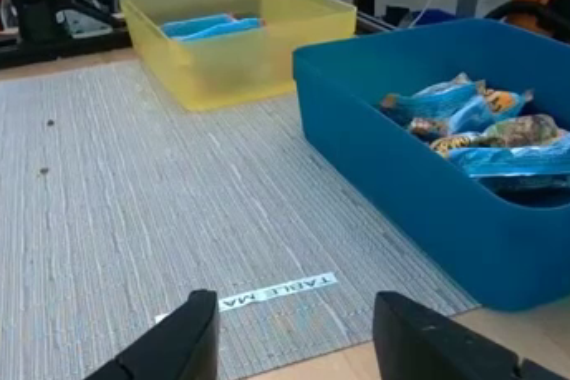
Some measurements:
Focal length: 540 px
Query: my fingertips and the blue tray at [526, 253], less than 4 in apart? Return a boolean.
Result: false
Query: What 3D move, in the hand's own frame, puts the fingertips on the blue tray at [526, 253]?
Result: 4.5 in right, then 1.6 in down, then 4.9 in forward
